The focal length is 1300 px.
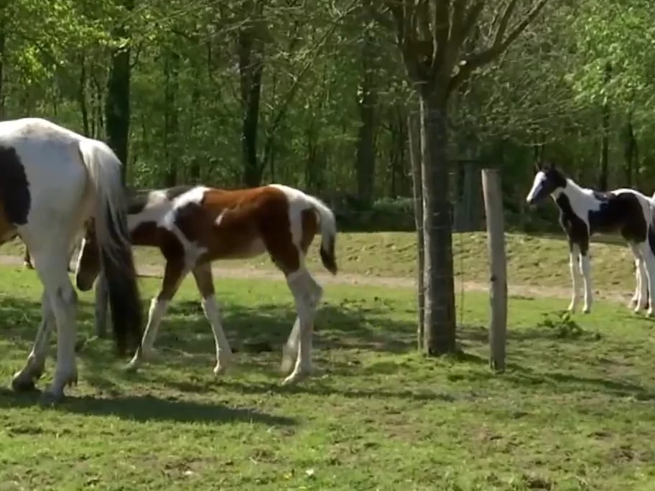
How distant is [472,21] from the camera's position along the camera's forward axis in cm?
1192

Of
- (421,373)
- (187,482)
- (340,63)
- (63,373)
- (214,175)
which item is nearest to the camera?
(187,482)

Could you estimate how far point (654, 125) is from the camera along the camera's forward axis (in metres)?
37.8

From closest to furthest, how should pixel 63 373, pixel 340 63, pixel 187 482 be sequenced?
pixel 187 482 → pixel 63 373 → pixel 340 63

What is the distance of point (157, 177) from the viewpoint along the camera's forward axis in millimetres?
45853

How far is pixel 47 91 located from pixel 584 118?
19597mm

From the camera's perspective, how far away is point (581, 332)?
14.5 metres

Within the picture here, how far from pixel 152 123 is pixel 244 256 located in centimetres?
3569

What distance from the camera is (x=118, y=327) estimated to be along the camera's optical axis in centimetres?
979

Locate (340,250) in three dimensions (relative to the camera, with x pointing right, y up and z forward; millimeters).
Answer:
(265, -112, 26993)

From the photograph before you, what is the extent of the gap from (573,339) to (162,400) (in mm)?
6017

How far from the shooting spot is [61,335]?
9.44m

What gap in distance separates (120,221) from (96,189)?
296mm

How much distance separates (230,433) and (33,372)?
7.18 feet

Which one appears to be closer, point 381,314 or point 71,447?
point 71,447

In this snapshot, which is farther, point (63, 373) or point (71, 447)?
point (63, 373)

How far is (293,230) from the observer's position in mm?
10860

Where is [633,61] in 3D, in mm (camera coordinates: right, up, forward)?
(6676, 4041, 29352)

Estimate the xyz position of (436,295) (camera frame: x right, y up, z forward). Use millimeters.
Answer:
(989, -458, 12061)

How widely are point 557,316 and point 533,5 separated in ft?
13.7

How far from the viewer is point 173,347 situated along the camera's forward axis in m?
12.5

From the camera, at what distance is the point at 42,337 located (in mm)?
9658

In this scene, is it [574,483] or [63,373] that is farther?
[63,373]
